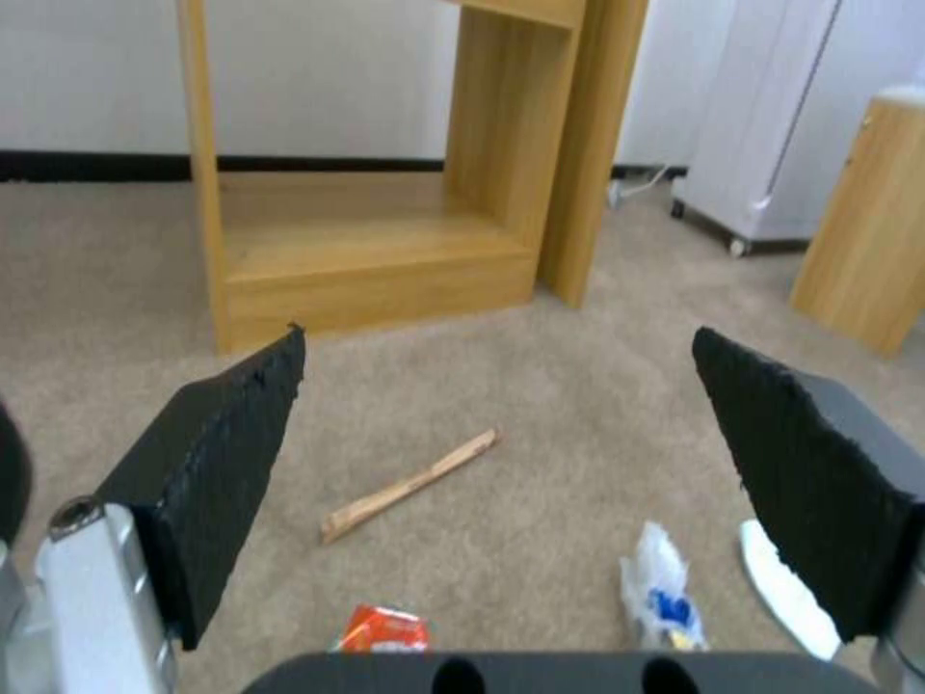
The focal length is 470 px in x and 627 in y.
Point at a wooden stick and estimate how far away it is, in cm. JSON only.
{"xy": [345, 519], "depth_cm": 50.7}
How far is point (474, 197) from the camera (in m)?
1.09
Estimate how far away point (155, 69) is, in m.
1.03
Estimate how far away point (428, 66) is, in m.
1.32
